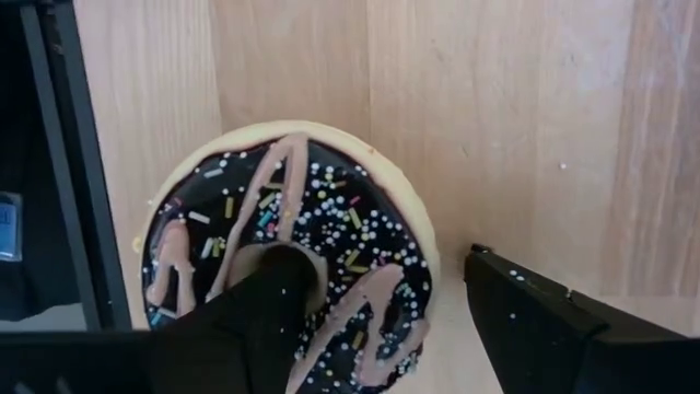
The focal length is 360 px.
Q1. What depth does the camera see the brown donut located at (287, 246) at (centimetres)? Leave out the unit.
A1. 8.2

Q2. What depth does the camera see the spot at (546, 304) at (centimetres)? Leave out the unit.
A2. 6.8

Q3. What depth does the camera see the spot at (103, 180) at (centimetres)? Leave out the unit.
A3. 10.2

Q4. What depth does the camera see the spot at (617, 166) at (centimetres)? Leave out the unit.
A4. 8.6

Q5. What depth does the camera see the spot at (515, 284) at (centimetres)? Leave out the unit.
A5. 7.9

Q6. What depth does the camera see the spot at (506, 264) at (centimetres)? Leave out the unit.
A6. 9.0

